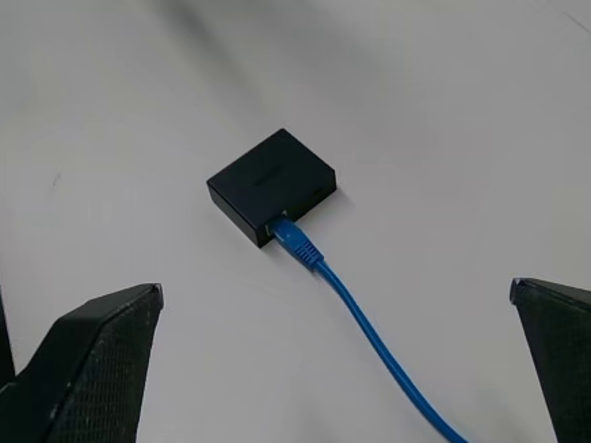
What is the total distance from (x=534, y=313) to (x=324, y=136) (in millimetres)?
230

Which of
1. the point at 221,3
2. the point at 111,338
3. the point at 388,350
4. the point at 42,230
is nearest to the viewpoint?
the point at 111,338

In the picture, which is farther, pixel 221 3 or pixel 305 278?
pixel 221 3

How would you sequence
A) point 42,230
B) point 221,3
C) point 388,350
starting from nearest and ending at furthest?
point 388,350, point 42,230, point 221,3

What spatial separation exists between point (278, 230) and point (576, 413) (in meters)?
0.198

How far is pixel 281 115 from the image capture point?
1.071ft

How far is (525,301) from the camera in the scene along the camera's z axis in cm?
9.9

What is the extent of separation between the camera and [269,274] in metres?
0.268

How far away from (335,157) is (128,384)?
23.7 cm

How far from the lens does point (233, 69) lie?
355 mm

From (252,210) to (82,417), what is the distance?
21.0 centimetres

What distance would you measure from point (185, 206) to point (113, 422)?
22.9 centimetres

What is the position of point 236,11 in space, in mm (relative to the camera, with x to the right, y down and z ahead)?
(-42, -150, 388)

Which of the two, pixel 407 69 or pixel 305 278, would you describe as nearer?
pixel 305 278

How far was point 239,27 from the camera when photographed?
1.242ft

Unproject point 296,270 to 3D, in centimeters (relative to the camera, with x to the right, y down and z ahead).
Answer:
(0.0, 2.5, 26.7)

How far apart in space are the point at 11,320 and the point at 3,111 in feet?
0.524

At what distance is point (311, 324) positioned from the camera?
0.250 meters

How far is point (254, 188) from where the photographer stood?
279 millimetres

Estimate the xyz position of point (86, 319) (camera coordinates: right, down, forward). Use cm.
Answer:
(-3.0, 1.4, 7.6)

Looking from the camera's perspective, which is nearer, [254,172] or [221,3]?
[254,172]

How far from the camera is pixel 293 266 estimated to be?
0.883ft

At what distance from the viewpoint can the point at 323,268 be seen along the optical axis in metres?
0.261
